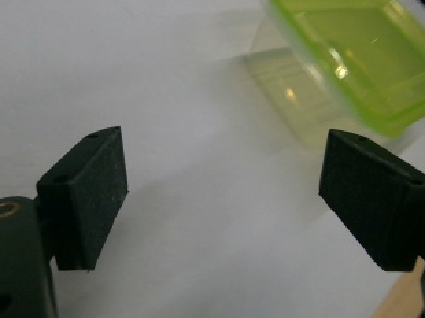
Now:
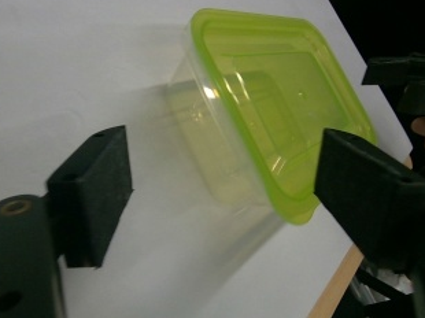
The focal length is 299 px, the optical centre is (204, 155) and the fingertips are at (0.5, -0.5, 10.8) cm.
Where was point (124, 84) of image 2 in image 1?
[211, 55]
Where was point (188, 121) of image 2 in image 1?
[270, 82]
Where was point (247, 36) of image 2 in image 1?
out of view
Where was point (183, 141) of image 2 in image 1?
[267, 98]
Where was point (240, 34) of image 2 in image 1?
out of view
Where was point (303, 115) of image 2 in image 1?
[381, 62]
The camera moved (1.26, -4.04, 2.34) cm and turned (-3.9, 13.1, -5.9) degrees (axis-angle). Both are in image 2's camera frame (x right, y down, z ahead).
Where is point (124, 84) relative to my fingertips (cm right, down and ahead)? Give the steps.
Same point in image 1: (211, 55)
Lens distortion: small
Corrected for the turn = (211, 55) rotated by (3.9, -13.1, 5.9) degrees = (153, 27)
Parallax in y = 27 - 84 = -57 px
Pixels from centre = 27 - 155 = -128 px
Depth = (focal length × move down - pixels from centre × move ahead) / parallax = (299 × (-4.04) - (-128) × 2.34) / (-57) = (-1207.96 - (-299.52)) / (-57) = -908.44 / (-57) = 15.9 cm
Right of the camera = (x - centre x) × depth / focal length = (124 - 204) × 15.9 / 299 = -4.3 cm
Down from the camera = (y - centre y) × depth / focal length = (84 - 155) × 15.9 / 299 = -3.8 cm
From the fingertips = (right, down, depth) - fingertips = (-4.3, -3.8, 15.9) - (0.5, -0.5, 10.8) = (-4.8, -3.3, 5.1) cm
Between the fingers? no
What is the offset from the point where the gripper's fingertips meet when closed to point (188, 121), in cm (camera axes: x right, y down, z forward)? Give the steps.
Same point in image 1: (270, 82)
Lens distortion: small
Corrected for the turn = (270, 82) rotated by (3.9, -13.1, 5.9) degrees = (209, 66)
Parallax in y = 66 - 121 = -55 px
Pixels from centre = 66 - 155 = -89 px
Depth = (focal length × move down - pixels from centre × move ahead) / parallax = (299 × (-4.04) - (-89) × 2.34) / (-55) = (-1207.96 - (-208.26)) / (-55) = -999.7 / (-55) = 18.2 cm
Right of the camera = (x - centre x) × depth / focal length = (188 - 204) × 18.2 / 299 = -1.0 cm
Down from the camera = (y - centre y) × depth / focal length = (121 - 155) × 18.2 / 299 = -2.1 cm
From the fingertips = (right, down, depth) - fingertips = (-1.0, -2.1, 18.2) - (0.5, -0.5, 10.8) = (-1.5, -1.6, 7.4) cm
Between the fingers? no
